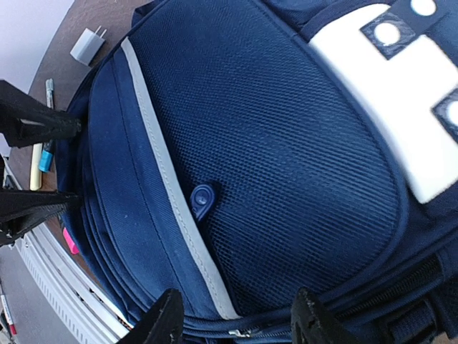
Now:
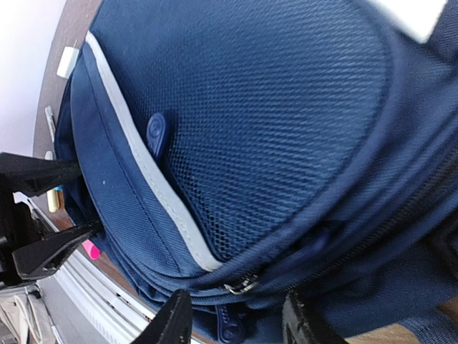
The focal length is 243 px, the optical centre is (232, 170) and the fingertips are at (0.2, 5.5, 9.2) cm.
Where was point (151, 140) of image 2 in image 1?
[195, 205]
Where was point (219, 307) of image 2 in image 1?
[210, 339]
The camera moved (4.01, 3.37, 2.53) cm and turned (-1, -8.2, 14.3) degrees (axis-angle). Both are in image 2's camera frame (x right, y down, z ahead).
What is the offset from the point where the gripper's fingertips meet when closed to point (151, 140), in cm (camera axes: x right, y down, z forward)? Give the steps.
Match in image 1: (195, 205)
Lens distortion: small
Without the rotation = (195, 205) rotated by (1, 8.2, -14.3) degrees = (239, 204)
Disparity in x = 239 - 151 = 88 px
Pixels from centre = 239 - 232 = 7 px
Depth = (focal length · move right - pixels from centre · move ahead) / disparity = (243 · 4.01 - 7 · 2.53) / 88 = (974.43 - 17.71) / 88 = 956.72 / 88 = 10.9 cm
Right of the camera ≈ -3.8 cm
Down from the camera ≈ -1.4 cm
From the fingertips = (right, down, depth) - fingertips = (-3.8, -1.4, 10.9) - (0.2, 5.5, 9.2) = (-4.0, -6.9, 1.7) cm
Between the fingers? no
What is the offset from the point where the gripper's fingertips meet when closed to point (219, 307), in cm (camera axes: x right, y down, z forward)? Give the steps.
Match in image 1: (210, 339)
Lens distortion: too large to triangulate
Depth by eye ≈ 10.0 cm
Right of the camera ≈ -0.6 cm
Down from the camera ≈ 6.3 cm
From the fingertips = (right, down, depth) - fingertips = (-0.6, 6.3, 10.0) - (0.2, 5.5, 9.2) = (-0.8, 0.8, 0.8) cm
Between the fingers? maybe
